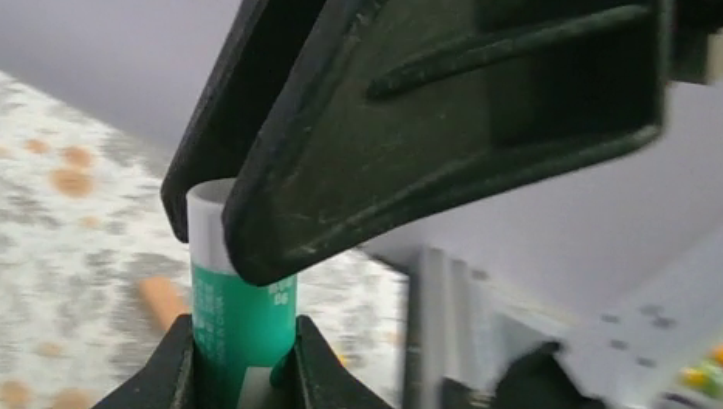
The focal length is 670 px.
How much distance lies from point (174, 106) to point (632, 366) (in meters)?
0.530

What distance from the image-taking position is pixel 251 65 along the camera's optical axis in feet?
0.379

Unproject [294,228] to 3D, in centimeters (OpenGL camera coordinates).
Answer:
(-1.1, -0.4, -10.4)

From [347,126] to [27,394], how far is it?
395 millimetres

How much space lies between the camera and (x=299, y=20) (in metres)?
0.116

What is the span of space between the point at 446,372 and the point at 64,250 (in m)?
0.370

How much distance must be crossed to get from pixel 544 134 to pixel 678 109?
2.181ft

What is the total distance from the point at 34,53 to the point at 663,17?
741 millimetres

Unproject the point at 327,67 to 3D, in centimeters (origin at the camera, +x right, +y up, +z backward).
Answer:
(-0.5, 2.0, -9.9)

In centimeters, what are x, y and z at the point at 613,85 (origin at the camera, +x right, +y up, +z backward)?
(4.2, 2.0, -12.2)

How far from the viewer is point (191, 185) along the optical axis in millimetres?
117

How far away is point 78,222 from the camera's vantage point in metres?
0.546

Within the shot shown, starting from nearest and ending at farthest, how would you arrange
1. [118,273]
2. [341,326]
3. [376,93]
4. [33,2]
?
[376,93]
[118,273]
[341,326]
[33,2]

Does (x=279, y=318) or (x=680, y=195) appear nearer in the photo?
(x=279, y=318)

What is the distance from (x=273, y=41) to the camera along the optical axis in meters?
0.116

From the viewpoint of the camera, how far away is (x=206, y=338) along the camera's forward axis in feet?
0.380

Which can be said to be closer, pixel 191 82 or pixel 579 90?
pixel 579 90

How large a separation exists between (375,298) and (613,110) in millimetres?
573

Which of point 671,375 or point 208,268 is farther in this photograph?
point 671,375

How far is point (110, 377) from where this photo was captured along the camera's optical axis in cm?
44.9

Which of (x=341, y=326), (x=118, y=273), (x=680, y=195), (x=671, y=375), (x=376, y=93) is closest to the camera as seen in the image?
(x=376, y=93)

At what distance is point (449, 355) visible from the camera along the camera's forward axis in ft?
2.199

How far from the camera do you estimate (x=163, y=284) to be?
525mm
